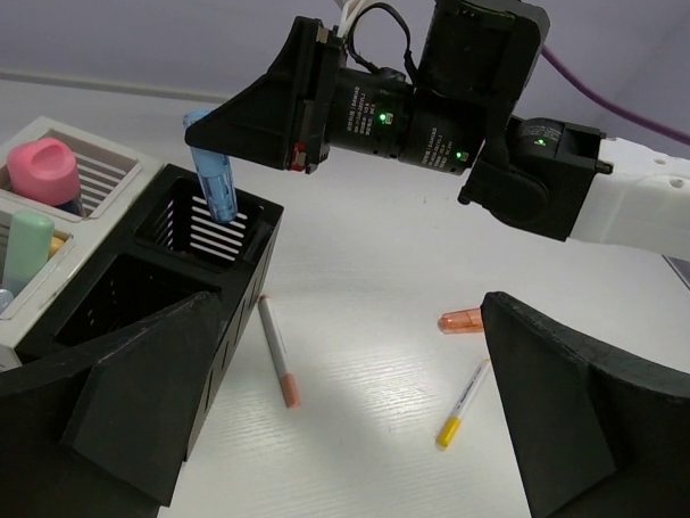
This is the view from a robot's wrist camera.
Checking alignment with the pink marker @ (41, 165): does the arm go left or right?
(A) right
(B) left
(B)
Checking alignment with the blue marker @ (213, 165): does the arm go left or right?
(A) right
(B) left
(B)
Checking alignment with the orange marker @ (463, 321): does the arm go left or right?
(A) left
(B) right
(B)
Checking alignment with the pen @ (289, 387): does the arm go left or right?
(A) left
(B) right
(A)
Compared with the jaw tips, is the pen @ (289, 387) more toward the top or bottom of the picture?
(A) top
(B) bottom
(B)
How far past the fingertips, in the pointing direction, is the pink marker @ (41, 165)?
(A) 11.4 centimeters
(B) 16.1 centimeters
(B)
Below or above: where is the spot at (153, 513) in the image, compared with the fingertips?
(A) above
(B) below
(B)
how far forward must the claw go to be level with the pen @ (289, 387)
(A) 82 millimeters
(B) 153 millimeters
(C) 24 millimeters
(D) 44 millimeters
(A)
